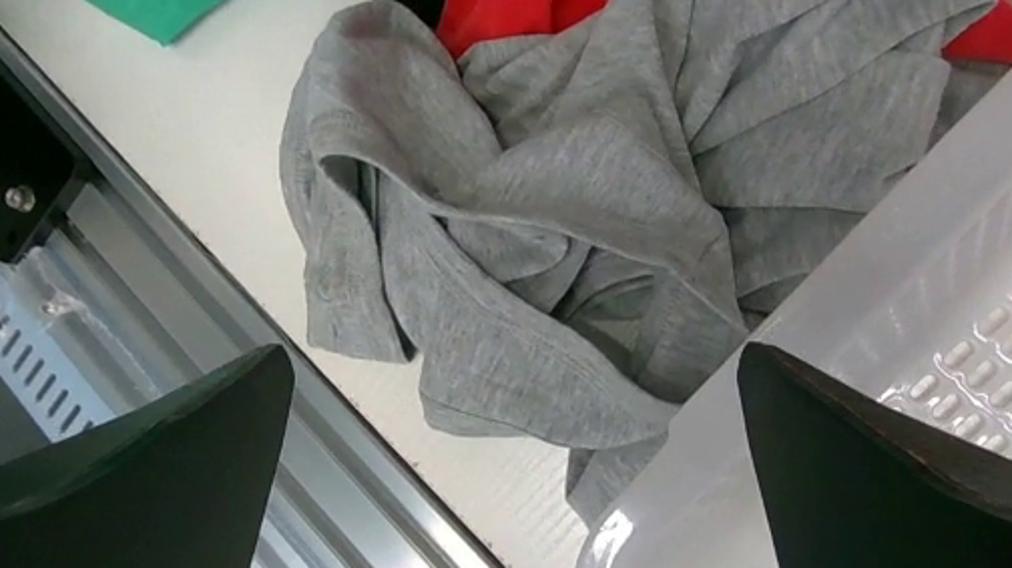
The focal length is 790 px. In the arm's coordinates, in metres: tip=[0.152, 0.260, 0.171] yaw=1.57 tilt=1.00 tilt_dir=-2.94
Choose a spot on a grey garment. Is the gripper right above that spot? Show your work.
Grey garment: pixel (553, 215)
Going straight down, the gripper lands at: (627, 355)
Error right in the picture ≈ -0.018 m
Error up in the picture ≈ 0.045 m
Picture right, in the arm's axes = (cos(yaw), sin(yaw)) = (cos(1.57), sin(1.57)) = (0.001, 1.000)
Picture up, in the arm's axes = (-sin(yaw), cos(yaw)) = (-1.000, 0.001)
Move = error right × picture right + error up × picture up = -0.018 × (0.001, 1.000) + 0.045 × (-1.000, 0.001) = (-0.045, -0.018) m
New position = tip + move = (0.152, 0.260) + (-0.045, -0.018) = (0.107, 0.242) m
Length of the move = √((-0.045)² + (-0.018)²) = 0.048 m
Lined up (within 0.02 m)? 0.048 ≥ 0.02, so no
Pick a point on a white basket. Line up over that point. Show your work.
White basket: pixel (986, 304)
Going straight down, the gripper lands at: (627, 355)
Error right in the picture ≈ 0.118 m
Error up in the picture ≈ 0.017 m
Picture right, in the arm's axes = (cos(yaw), sin(yaw)) = (cos(1.57), sin(1.57)) = (0.001, 1.000)
Picture up, in the arm's axes = (-sin(yaw), cos(yaw)) = (-1.000, 0.001)
Move = error right × picture right + error up × picture up = 0.118 × (0.001, 1.000) + 0.017 × (-1.000, 0.001) = (-0.017, 0.118) m
New position = tip + move = (0.152, 0.260) + (-0.017, 0.118) = (0.135, 0.378) m
Length of the move = √((-0.017)² + 0.118²) = 0.119 m
Lined up to begin with (within 0.02 m)? 0.119 ≥ 0.02, so no
